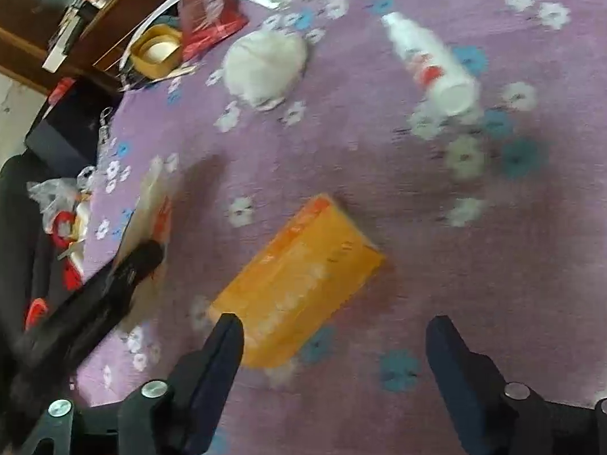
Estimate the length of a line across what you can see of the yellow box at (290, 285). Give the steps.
True size ≈ 5.4 cm
Edges: (258, 253), (326, 320)
Size in the image = sqrt((326 - 258)^2 + (320 - 253)^2) = 95 px
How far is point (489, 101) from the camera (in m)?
0.184
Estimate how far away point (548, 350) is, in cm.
13.4
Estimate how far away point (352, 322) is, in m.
0.188
